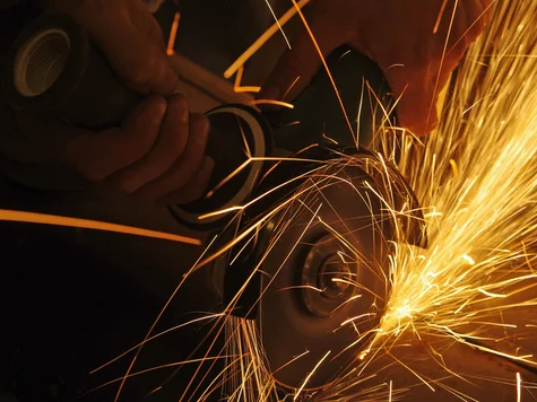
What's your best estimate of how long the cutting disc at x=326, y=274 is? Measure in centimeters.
The estimate for the length of the cutting disc at x=326, y=274 is 12.3 centimeters.
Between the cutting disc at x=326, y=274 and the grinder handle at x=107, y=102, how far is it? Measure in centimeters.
The distance of the grinder handle at x=107, y=102 from the cutting disc at x=326, y=274 is about 14.7 centimeters.
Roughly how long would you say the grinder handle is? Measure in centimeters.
Physically, the grinder handle is about 12.3 centimeters in length.
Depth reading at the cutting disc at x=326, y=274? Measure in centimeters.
The camera depth at the cutting disc at x=326, y=274 is 44.0 centimeters.
